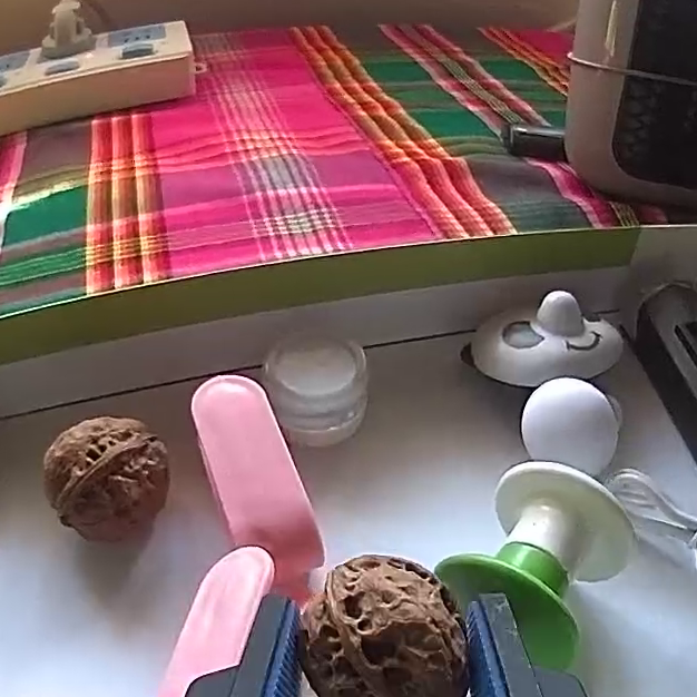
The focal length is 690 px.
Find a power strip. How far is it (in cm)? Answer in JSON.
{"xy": [148, 62], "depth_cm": 29.8}
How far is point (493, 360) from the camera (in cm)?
17.9
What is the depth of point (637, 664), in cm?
14.3
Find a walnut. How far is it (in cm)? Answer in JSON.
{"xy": [383, 660], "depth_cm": 10.4}
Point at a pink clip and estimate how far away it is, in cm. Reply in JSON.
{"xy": [266, 510], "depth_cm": 13.6}
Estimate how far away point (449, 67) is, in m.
0.374
